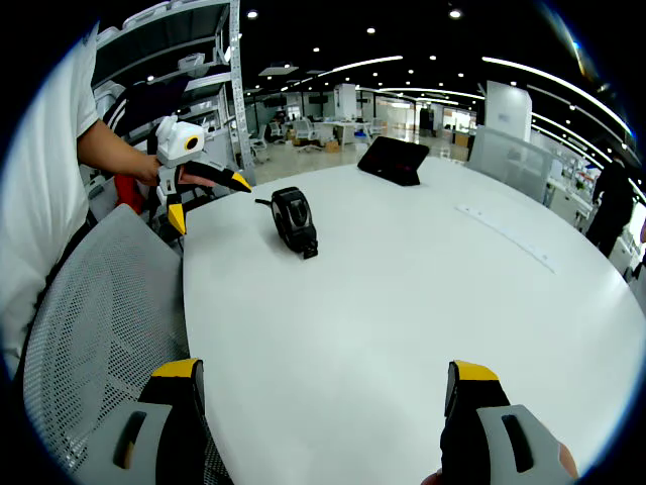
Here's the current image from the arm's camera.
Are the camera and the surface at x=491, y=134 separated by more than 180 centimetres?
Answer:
No.
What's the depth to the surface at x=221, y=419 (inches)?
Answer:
5.2
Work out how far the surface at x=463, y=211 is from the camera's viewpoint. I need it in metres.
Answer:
0.407
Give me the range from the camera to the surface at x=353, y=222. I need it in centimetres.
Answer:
37.7
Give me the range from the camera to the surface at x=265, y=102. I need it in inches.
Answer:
177.8
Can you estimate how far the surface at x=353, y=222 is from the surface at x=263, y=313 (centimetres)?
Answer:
22.7
